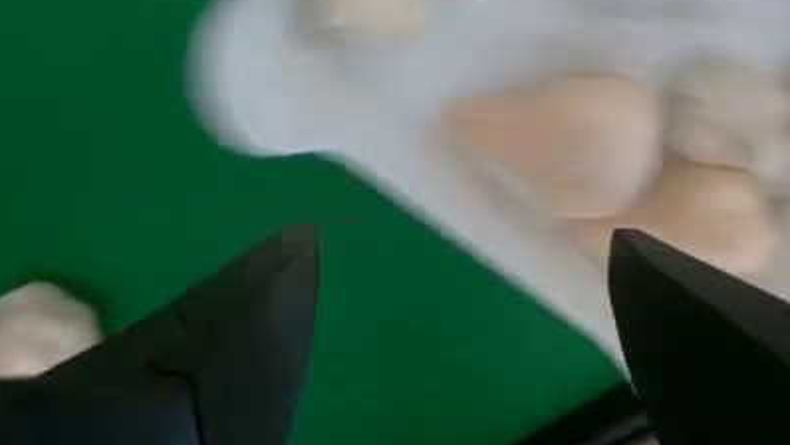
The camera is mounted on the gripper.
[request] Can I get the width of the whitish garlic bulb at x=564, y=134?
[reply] It's about 6.3 cm across.
